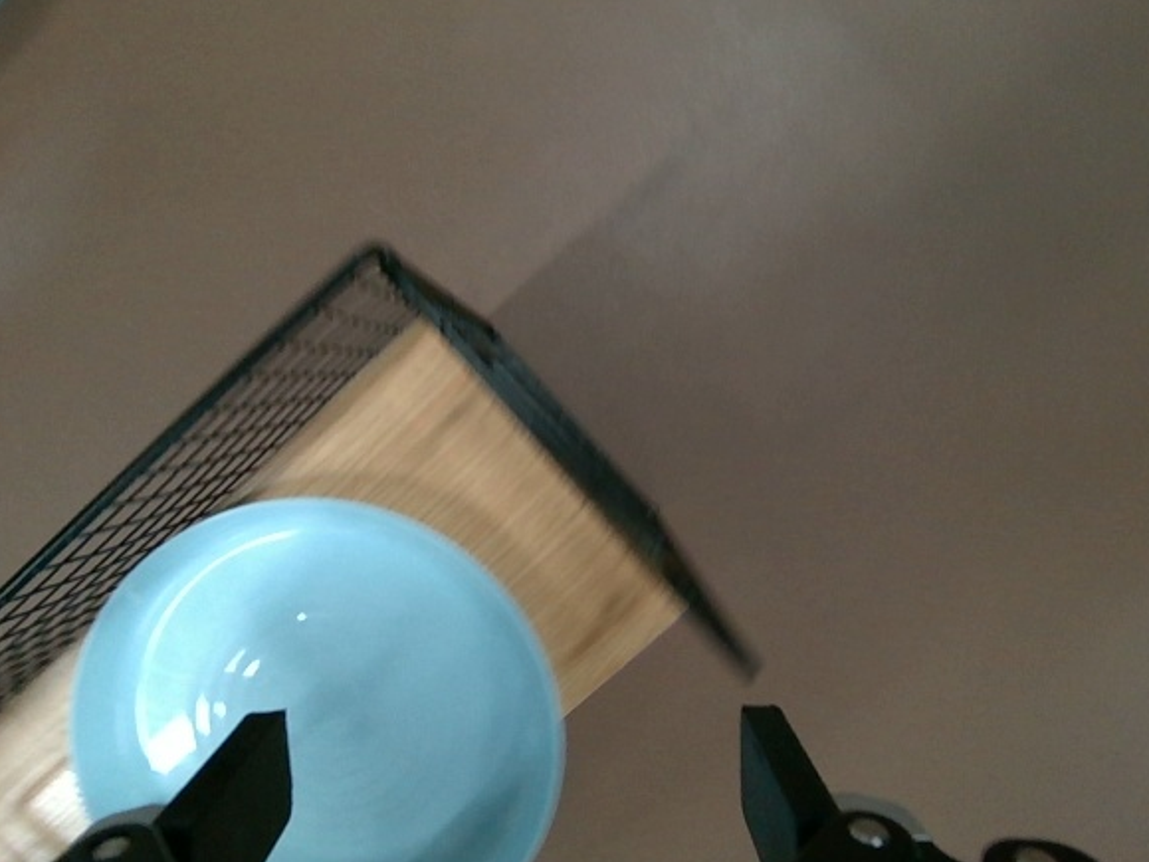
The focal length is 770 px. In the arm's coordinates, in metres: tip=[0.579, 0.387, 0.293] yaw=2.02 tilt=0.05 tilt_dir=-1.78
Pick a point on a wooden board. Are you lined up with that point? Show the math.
Wooden board: at (413, 438)
Spot straight below the gripper: (547, 569)
Offset right in the picture ~ -0.050 m
Offset up in the picture ~ 0.051 m
Picture right, in the arm's axes = (cos(yaw), sin(yaw)) = (cos(2.02), sin(2.02)) = (-0.434, 0.901)
Picture up, in the arm's axes = (-sin(yaw), cos(yaw)) = (-0.901, -0.434)
Move = offset right * picture right + offset up * picture up = -0.050 * (-0.434, 0.901) + 0.051 * (-0.901, -0.434) = (-0.024, -0.067) m
New position = tip + move = (0.579, 0.387) + (-0.024, -0.067) = (0.555, 0.320) m
Distance to move = sqrt((-0.024)**2 + (-0.067)**2) = 0.071 m
Lined up (within 0.02 m)? 0.071 >= 0.02, so no
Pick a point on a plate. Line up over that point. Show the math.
Plate: at (337, 615)
Spot straight below the gripper: (547, 569)
Offset right in the picture ~ -0.079 m
Offset up in the picture ~ -0.015 m
Picture right, in the arm's axes = (cos(yaw), sin(yaw)) = (cos(2.02), sin(2.02)) = (-0.434, 0.901)
Picture up, in the arm's axes = (-sin(yaw), cos(yaw)) = (-0.901, -0.434)
Move = offset right * picture right + offset up * picture up = -0.079 * (-0.434, 0.901) + (-0.015) * (-0.901, -0.434) = (0.048, -0.065) m
New position = tip + move = (0.579, 0.387) + (0.048, -0.065) = (0.627, 0.322) m
Distance to move = sqrt(0.048**2 + (-0.065)**2) = 0.081 m
Lined up before moving (within 0.02 m)? 0.081 >= 0.02, so no
